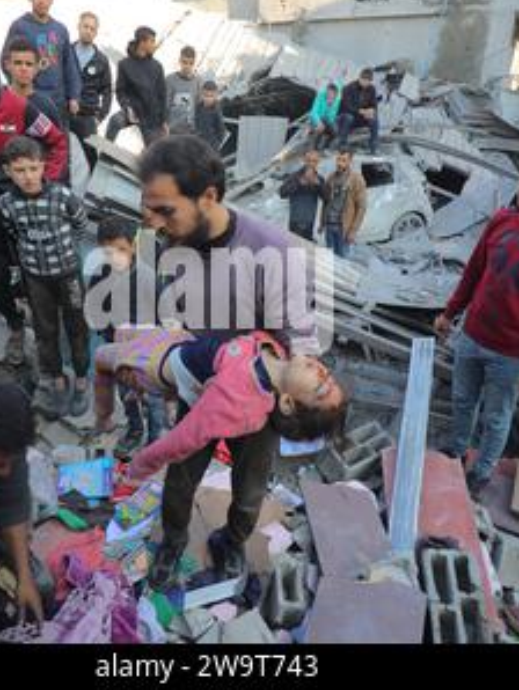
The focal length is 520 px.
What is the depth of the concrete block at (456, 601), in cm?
215.6
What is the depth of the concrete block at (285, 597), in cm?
224.2
